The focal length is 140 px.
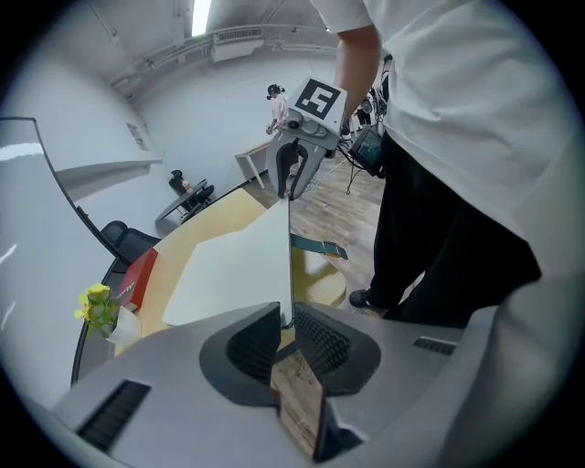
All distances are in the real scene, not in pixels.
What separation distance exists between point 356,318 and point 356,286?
0.93 metres

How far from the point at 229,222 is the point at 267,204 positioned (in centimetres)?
176.7

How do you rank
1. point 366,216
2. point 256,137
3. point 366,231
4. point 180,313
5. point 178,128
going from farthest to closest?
point 256,137
point 178,128
point 366,216
point 366,231
point 180,313

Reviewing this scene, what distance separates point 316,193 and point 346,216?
2.170 feet

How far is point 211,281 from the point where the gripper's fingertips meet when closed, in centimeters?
18.0

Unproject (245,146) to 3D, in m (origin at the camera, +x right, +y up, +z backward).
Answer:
(-1.060, 2.042, -2.850)

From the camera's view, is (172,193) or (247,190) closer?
(172,193)

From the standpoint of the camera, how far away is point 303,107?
16.2cm

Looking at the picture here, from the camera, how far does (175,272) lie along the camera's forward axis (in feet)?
0.98

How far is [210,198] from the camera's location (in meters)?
2.96

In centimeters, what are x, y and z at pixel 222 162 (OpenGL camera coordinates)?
(-154.7, 162.4, -275.7)

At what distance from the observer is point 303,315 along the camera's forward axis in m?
0.09

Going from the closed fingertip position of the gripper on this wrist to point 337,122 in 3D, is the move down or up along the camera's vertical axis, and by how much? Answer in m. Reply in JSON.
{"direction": "up", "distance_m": 0.214}

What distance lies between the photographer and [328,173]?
2.16 m

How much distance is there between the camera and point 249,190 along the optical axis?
286.1 centimetres

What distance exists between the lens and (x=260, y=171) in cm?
331.0

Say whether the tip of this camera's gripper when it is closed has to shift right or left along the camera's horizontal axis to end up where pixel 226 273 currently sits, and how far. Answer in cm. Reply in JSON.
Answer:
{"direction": "left", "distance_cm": 11.4}

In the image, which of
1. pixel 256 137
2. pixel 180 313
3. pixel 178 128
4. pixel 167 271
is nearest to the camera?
pixel 180 313

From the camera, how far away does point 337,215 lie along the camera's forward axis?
4.551ft

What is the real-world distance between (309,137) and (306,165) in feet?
0.16

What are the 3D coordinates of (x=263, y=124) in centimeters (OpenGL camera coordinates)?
(-64.9, 263.1, -280.0)

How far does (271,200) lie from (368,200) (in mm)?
1393

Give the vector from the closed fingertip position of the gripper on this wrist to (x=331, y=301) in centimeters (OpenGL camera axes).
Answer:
(4.4, -3.3, -5.1)

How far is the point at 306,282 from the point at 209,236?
32.0 centimetres

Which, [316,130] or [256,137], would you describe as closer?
[316,130]

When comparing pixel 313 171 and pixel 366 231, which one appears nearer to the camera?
pixel 313 171

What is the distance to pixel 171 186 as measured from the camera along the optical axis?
210.0 cm
